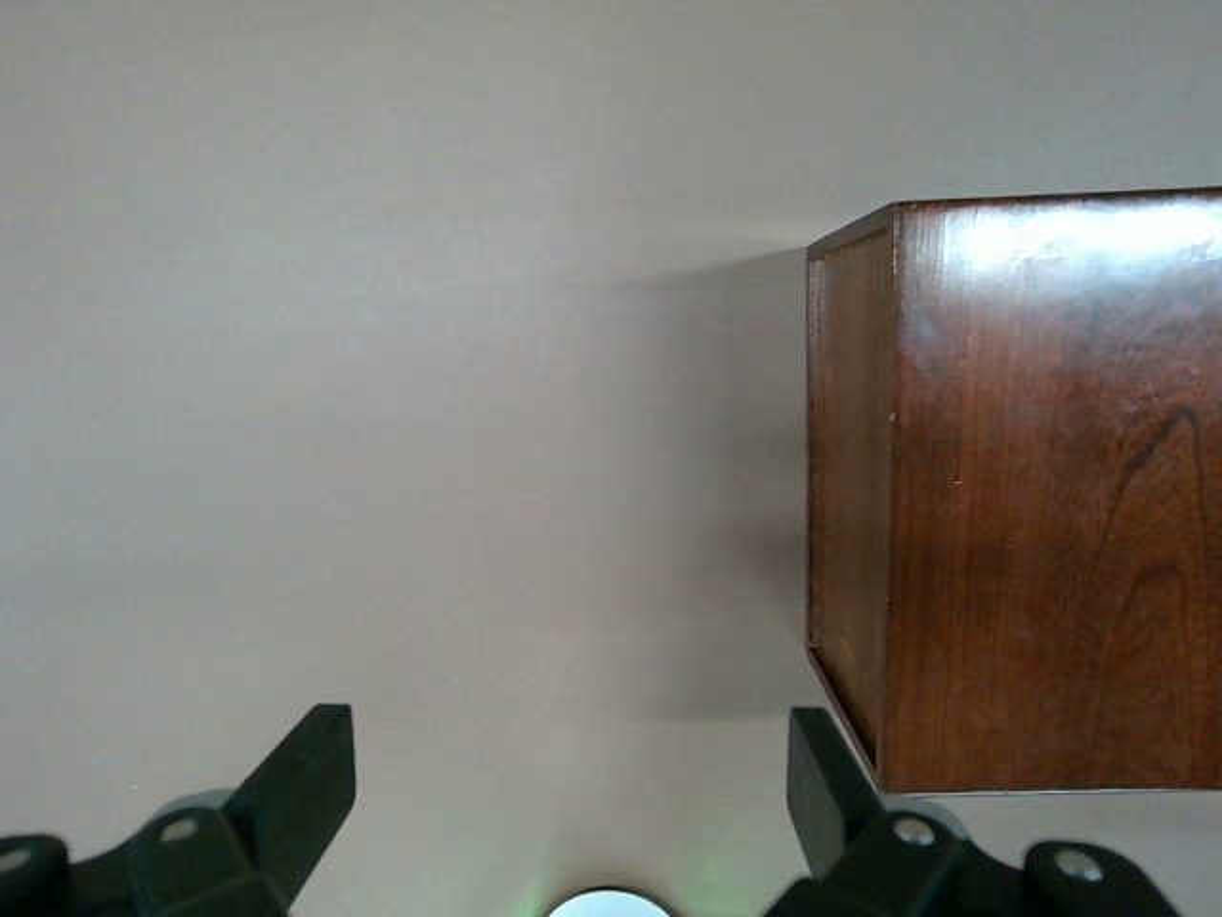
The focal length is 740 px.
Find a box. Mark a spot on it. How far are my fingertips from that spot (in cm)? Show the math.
Where the fingertips would meet: pixel (570, 746), depth ≈ 16.4 cm
Box: pixel (1011, 497), depth ≈ 40.7 cm
Forward = object depth - fingertip depth = 40.7 - 16.4 = 24.3 cm
Right of the fingertips ≈ 22.8 cm
Down from the fingertips ≈ -4.5 cm
Straight-line distance = √(forward² + right² + down²) = √(24.3² + 22.8² + (-4.5)²) = 33.6 cm
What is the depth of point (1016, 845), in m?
0.677
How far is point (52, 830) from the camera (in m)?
0.705
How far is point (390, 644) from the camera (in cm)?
66.3
